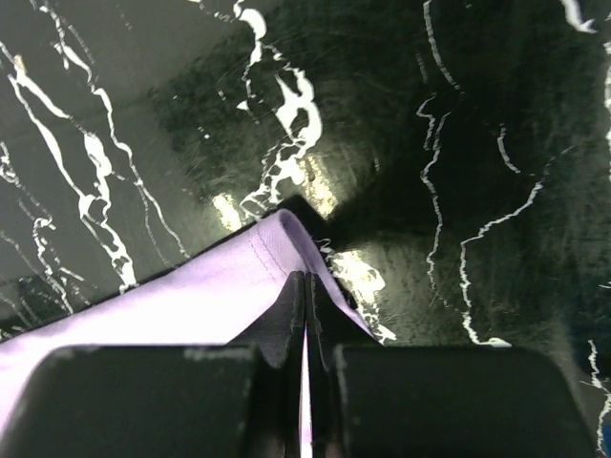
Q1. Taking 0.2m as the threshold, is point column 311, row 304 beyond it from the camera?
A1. no

